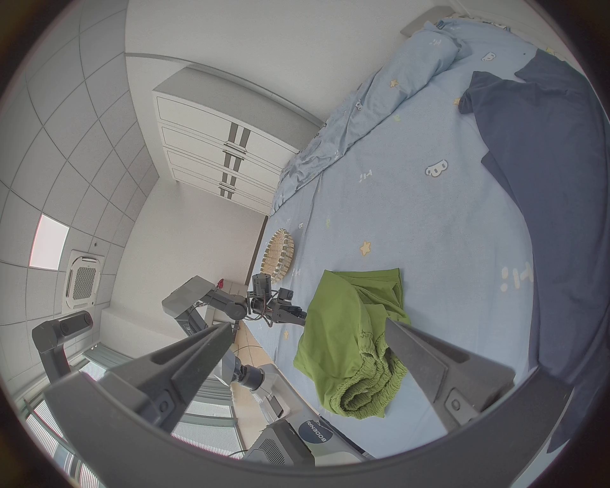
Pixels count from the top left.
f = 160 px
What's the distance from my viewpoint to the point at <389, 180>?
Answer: 0.376 metres
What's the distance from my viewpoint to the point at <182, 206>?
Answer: 3.050 metres
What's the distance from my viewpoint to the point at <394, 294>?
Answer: 0.267 metres
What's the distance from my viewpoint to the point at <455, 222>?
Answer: 0.211 metres
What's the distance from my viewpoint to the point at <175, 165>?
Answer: 1.756 metres
